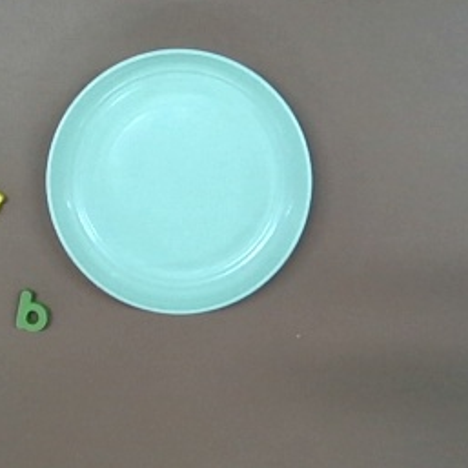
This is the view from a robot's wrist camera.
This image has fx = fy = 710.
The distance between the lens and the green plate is 54.6cm.
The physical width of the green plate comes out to 20.1cm.
